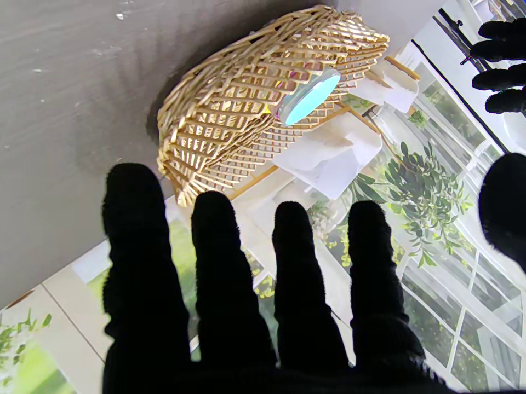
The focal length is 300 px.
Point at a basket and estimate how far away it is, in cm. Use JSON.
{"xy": [222, 132], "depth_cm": 24.1}
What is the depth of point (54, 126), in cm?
20.1
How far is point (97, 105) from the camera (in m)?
0.21
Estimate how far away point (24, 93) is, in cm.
16.6
